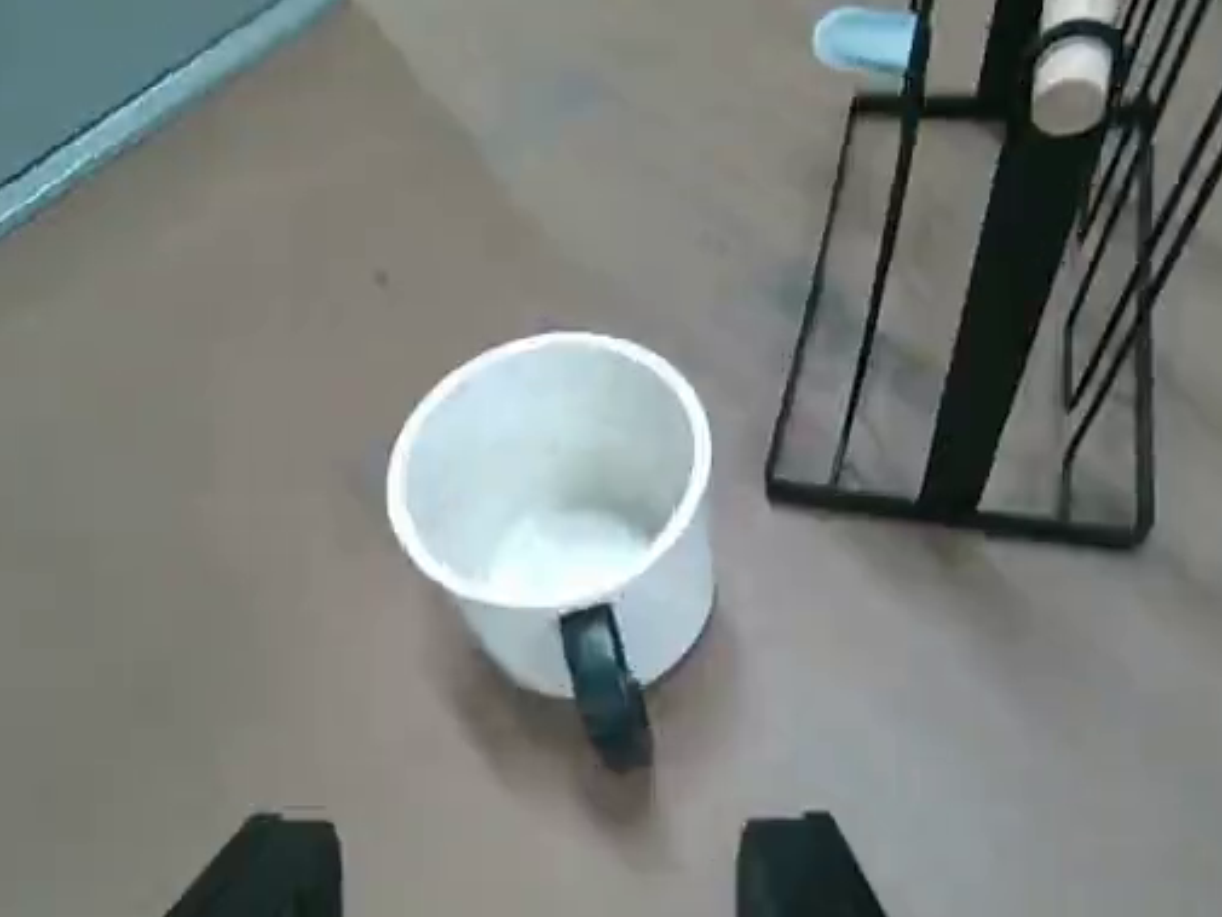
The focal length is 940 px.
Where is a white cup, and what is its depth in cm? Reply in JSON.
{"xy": [552, 465], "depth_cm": 34.0}
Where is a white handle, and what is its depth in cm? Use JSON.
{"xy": [1073, 71], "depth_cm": 18.3}
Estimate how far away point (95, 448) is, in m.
0.42
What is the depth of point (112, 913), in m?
0.31
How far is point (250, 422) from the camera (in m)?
0.42
